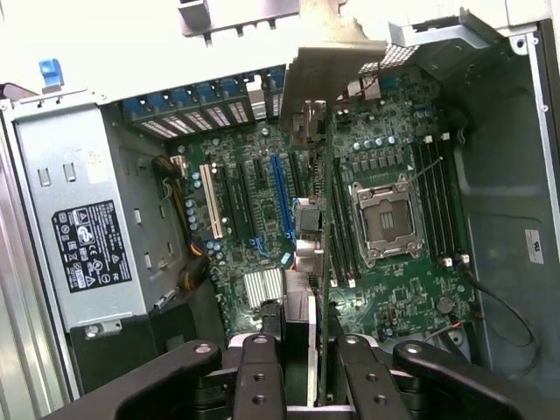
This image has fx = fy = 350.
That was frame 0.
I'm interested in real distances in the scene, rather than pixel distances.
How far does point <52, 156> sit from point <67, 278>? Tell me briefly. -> I get 9.4 centimeters.
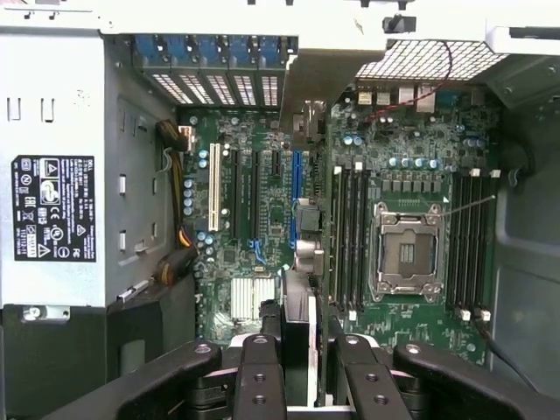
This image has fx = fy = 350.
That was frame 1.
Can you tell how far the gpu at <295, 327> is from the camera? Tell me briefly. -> I'd estimate 12.2 centimeters.
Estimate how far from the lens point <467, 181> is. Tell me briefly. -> Point <467, 181> sits about 34.3 centimeters away.
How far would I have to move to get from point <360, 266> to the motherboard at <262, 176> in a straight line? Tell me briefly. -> It comes to 13.5 centimeters.
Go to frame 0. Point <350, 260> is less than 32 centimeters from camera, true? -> no
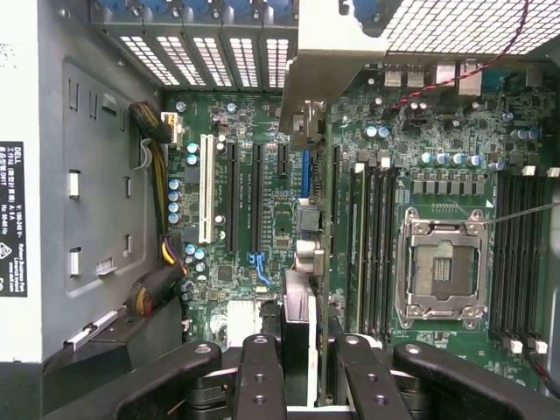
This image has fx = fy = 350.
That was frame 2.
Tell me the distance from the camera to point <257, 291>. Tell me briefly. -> Maybe 28.5 centimeters.
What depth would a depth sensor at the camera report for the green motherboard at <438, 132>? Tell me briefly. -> Maybe 28.2 centimeters.
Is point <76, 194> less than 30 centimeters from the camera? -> yes
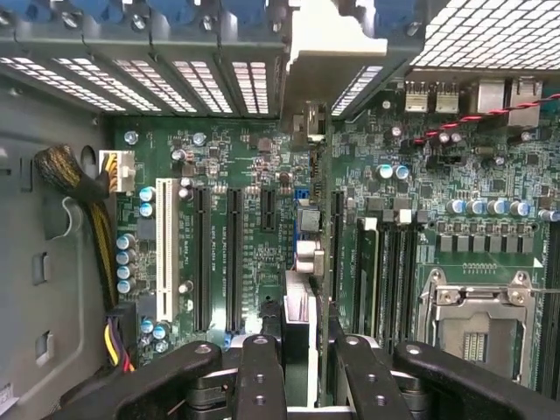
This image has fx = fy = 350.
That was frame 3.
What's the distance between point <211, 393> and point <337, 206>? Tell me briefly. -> Roughly 13.2 centimeters.
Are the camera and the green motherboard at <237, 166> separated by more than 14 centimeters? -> yes
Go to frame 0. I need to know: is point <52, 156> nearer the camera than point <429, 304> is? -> yes
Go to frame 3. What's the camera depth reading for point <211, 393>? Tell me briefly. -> Point <211, 393> sits about 9.8 centimeters away.
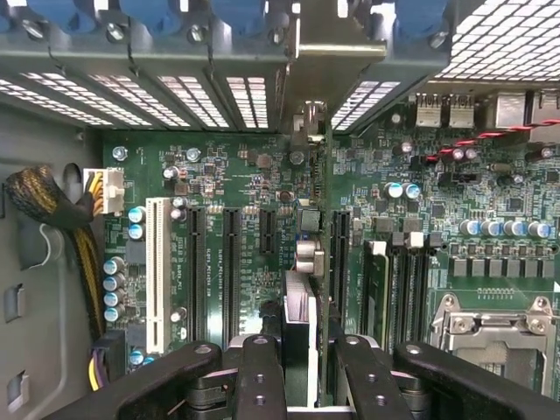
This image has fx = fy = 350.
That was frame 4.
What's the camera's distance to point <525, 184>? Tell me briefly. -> Approximately 19.8 centimeters.
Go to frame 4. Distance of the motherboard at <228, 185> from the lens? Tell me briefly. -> Looks like 19.5 centimeters.
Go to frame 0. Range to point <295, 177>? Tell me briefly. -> Point <295, 177> sits about 39.5 centimeters away.
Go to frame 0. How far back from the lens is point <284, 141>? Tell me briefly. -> Approximately 40.0 centimeters.
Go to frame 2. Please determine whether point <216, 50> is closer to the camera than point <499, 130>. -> yes
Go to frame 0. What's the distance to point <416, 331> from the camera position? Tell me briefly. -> Maybe 41.3 centimeters.
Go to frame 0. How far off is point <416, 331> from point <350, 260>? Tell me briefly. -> Somewhere around 11.8 centimeters.
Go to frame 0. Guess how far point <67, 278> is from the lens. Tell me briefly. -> Around 26.3 centimeters.
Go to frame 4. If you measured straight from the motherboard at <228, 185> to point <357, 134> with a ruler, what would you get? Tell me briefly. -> About 7.8 centimeters, straight-line.
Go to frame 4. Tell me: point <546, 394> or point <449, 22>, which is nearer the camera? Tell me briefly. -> Going with point <449, 22>.
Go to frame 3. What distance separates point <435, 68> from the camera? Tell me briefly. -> Point <435, 68> sits about 17.4 centimeters away.
